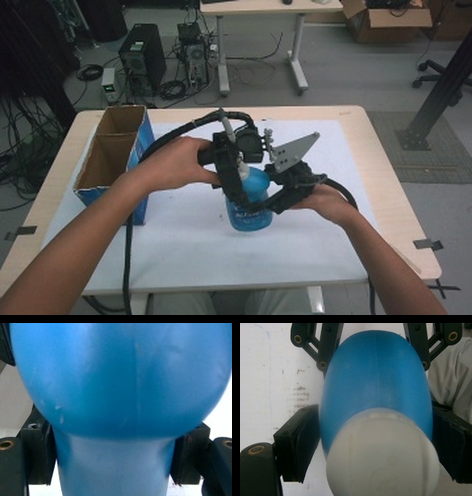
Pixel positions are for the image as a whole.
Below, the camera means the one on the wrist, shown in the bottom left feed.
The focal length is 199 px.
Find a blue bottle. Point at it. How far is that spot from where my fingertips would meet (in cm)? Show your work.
Where the fingertips would meet: pixel (103, 410), depth ≈ 11.2 cm
Blue bottle: pixel (122, 367), depth ≈ 4.3 cm
Forward = object depth - fingertip depth = 4.3 - 11.2 = -6.9 cm
Right of the fingertips ≈ -0.1 cm
Down from the fingertips ≈ -1.3 cm
Straight-line distance = √(forward² + right² + down²) = √((-6.9)² + (-0.1)² + (-1.3)²) = 7.0 cm
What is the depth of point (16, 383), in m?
1.432
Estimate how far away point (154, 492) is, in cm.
7.7
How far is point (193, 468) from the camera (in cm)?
7.6
